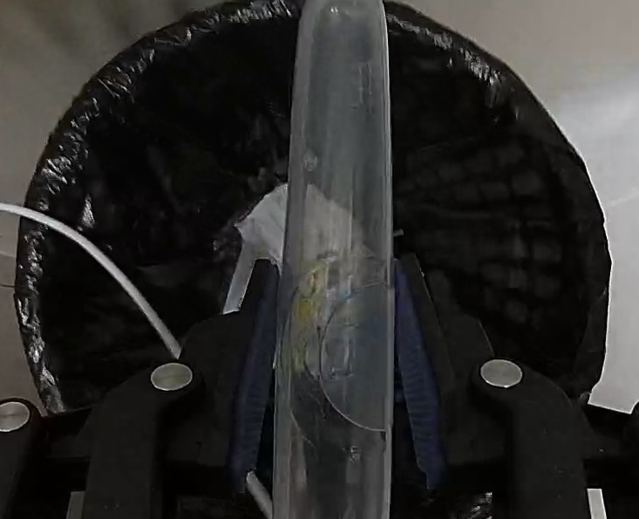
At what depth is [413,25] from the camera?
247 millimetres

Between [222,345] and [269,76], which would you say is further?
[269,76]

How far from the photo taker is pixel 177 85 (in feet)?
0.840

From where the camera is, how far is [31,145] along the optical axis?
36.4 centimetres

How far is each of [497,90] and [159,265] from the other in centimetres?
23.1

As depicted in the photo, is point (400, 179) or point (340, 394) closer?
point (340, 394)

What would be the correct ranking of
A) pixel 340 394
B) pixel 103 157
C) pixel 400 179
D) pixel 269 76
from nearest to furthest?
pixel 340 394 → pixel 103 157 → pixel 269 76 → pixel 400 179

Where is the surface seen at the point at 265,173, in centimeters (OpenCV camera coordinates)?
(-4.2, -6.6, 41.1)

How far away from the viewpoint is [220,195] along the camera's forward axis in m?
0.381

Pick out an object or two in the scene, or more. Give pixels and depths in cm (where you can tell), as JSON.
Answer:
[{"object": "black bag-lined bin", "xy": [127, 136], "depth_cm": 25.3}, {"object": "long clear plastic case", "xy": [342, 118]}]

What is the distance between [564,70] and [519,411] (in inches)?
28.00

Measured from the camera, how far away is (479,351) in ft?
0.294

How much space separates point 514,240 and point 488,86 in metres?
0.095

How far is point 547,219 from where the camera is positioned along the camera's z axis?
0.875 feet

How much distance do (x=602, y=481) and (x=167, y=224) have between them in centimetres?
30.2

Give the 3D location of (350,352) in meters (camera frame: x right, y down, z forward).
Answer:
(0.007, 0.022, 0.123)

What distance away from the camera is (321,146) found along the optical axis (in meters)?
0.133

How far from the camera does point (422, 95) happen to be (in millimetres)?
285
